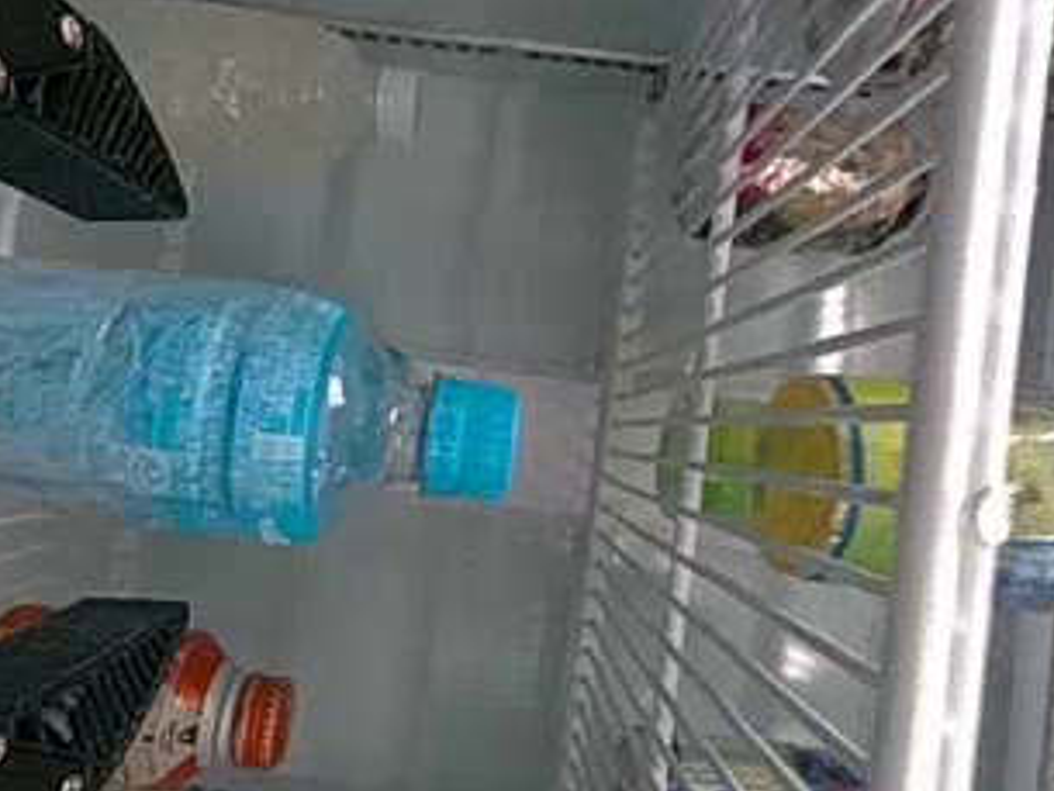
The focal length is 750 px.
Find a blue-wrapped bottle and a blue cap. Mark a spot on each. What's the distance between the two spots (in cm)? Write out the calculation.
Blue-wrapped bottle: at (184, 398), depth ~ 16.8 cm
Blue cap: at (471, 457), depth ~ 19.1 cm
Offset in the image plane ~ 6.6 cm
Depth offset = 19.1 - 16.8 = 2.3 cm
Distance = sqrt(offset in the image plane**2 + depth offset**2) = sqrt(6.6**2 + 2.3**2) = 7.0 cm
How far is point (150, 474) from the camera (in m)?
0.171
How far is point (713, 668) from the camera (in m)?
0.466
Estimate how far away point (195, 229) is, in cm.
47.1
